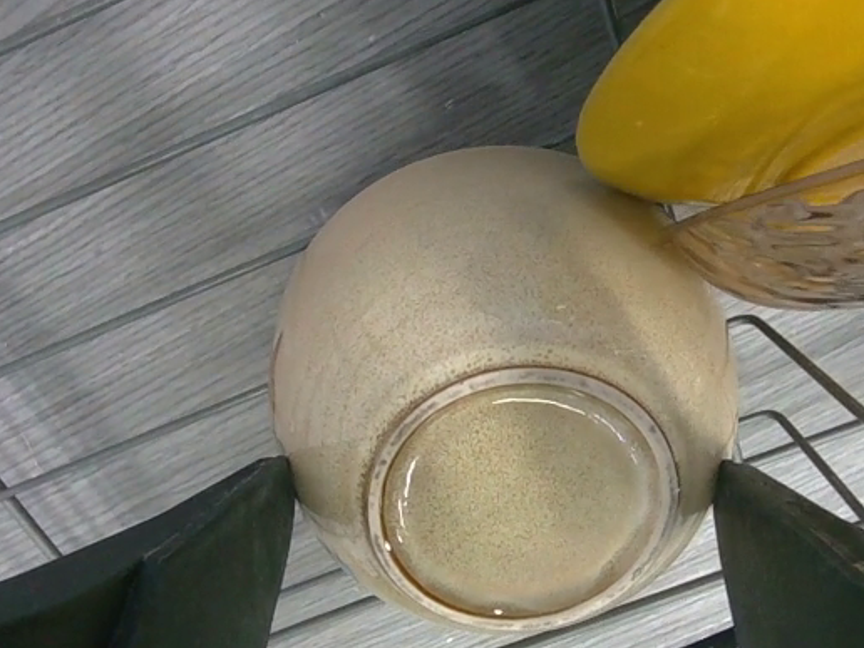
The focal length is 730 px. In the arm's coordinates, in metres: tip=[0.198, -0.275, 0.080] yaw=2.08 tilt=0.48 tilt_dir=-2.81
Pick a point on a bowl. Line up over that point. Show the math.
Bowl: pixel (506, 404)
Where the gripper would land: (497, 477)
Gap right in the image ≈ 0.000 m
Gap up in the image ≈ 0.026 m
Image right, in the arm's axes = (cos(yaw), sin(yaw)) = (cos(2.08), sin(2.08)) = (-0.487, 0.873)
Image up, in the arm's axes = (-sin(yaw), cos(yaw)) = (-0.873, -0.487)
Move = gap right × image right + gap up × image up = 0.000 × (-0.487, 0.873) + 0.026 × (-0.873, -0.487) = (-0.023, -0.013) m
New position = tip + move = (0.198, -0.275) + (-0.023, -0.013) = (0.175, -0.288) m
Length of the move = √((-0.023)² + (-0.013)²) = 0.026 m
Lined up already (within 0.02 m)? 0.026 ≥ 0.02, so no
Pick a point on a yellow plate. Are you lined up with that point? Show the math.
Yellow plate: pixel (841, 69)
Where the gripper would land: (497, 477)
Gap right in the image ≈ 0.038 m
Gap up in the image ≈ 0.077 m
Image right, in the arm's axes = (cos(yaw), sin(yaw)) = (cos(2.08), sin(2.08)) = (-0.487, 0.873)
Image up, in the arm's axes = (-sin(yaw), cos(yaw)) = (-0.873, -0.487)
Move = gap right × image right + gap up × image up = 0.038 × (-0.487, 0.873) + 0.077 × (-0.873, -0.487) = (-0.086, -0.004) m
New position = tip + move = (0.198, -0.275) + (-0.086, -0.004) = (0.112, -0.279) m
Length of the move = √((-0.086)² + (-0.004)²) = 0.086 m
Lined up (within 0.02 m)? 0.086 ≥ 0.02, so no
